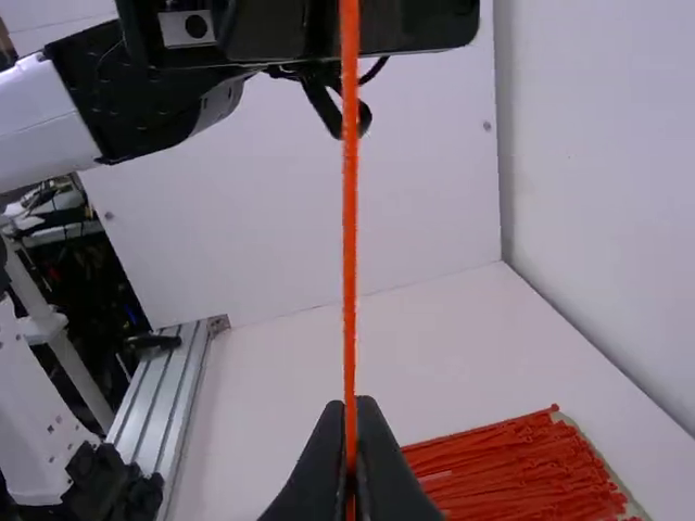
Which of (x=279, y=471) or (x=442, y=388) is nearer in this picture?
(x=279, y=471)

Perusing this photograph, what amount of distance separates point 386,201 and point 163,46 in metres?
0.735

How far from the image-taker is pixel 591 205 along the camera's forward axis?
2.117ft

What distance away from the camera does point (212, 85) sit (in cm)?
18.9

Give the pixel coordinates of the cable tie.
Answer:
[350,217]

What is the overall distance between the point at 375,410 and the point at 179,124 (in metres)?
0.173

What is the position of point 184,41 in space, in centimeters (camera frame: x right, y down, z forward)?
(-4.9, -6.6, 12.5)

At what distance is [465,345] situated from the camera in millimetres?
740

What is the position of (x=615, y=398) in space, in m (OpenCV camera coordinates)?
(0.374, 0.187, 0.592)

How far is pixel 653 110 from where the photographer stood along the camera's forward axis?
19.53 inches

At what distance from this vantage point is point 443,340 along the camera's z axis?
2.496ft

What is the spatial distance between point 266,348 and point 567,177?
2.024ft

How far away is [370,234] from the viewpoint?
2.856 feet

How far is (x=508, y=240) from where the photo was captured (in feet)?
3.103

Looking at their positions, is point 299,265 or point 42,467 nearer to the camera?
point 42,467

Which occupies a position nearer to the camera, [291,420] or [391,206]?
[291,420]

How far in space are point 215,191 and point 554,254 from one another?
63.4cm

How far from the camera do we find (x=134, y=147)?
0.208 metres
